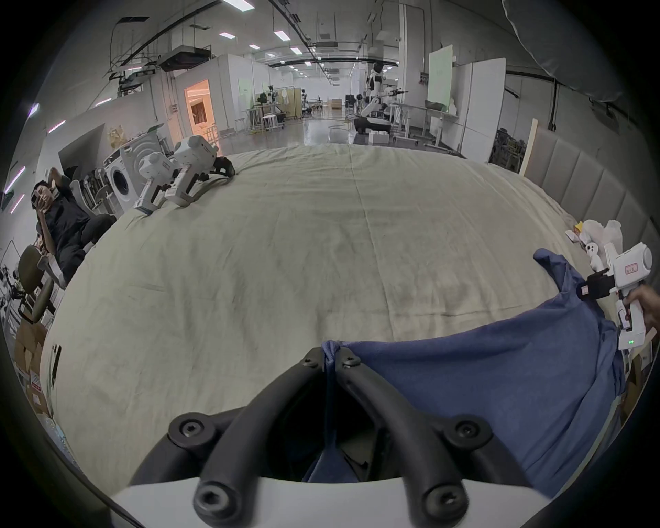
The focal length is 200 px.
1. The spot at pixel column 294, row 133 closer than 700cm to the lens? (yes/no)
yes
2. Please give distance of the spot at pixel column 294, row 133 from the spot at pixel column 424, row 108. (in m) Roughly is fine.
2.75m
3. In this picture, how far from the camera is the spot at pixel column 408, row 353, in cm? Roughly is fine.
15cm
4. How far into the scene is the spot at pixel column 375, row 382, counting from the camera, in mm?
70mm
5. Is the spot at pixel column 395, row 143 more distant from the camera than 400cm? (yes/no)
no
